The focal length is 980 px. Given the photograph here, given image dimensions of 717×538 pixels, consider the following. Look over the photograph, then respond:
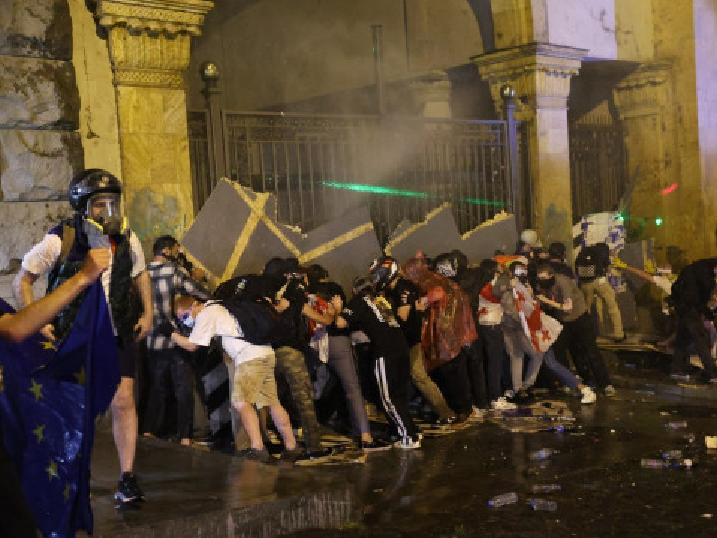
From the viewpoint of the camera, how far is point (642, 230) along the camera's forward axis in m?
16.0

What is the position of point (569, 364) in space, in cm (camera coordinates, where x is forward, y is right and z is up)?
(1180, 257, -117)

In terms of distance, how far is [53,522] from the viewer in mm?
3699

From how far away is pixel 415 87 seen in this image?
16.2 meters

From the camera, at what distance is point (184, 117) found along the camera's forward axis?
972 cm

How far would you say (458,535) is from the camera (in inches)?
227

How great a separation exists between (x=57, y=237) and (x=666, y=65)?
484 inches

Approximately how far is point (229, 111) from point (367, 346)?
10.0 feet

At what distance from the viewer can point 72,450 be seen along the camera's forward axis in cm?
370

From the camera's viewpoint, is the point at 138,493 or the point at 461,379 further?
the point at 461,379

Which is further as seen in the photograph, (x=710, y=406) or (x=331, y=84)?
(x=331, y=84)

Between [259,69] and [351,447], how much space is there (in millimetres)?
9950

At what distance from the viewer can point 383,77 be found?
16.9 meters

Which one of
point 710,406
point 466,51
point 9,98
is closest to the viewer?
point 9,98

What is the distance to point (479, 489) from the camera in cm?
692

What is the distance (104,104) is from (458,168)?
516 cm

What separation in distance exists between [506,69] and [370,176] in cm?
357

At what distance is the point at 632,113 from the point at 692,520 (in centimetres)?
1132

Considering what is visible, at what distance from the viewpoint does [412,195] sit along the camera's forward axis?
12089mm

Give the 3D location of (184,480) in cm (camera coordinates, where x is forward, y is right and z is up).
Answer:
(618, -109, -132)

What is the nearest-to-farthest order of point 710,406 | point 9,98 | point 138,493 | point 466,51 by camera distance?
1. point 138,493
2. point 9,98
3. point 710,406
4. point 466,51

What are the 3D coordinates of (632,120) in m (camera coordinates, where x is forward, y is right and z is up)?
(16.17, 4.59, 2.49)

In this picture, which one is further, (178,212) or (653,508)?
(178,212)
